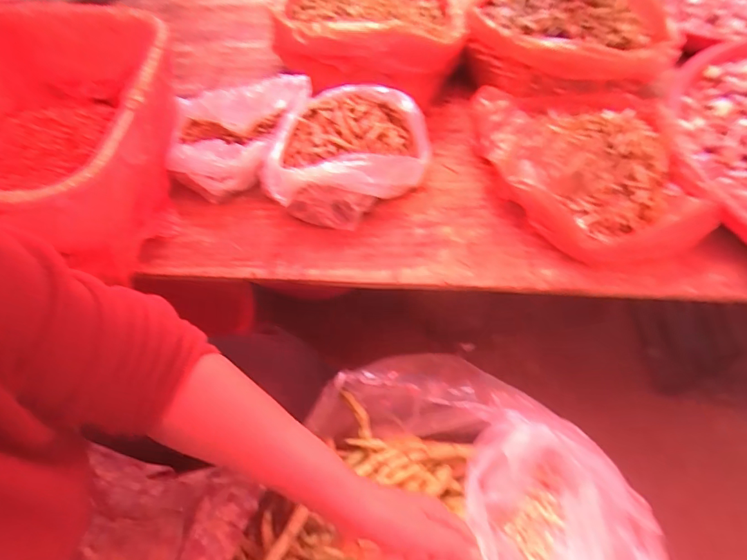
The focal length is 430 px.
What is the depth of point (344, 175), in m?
0.57
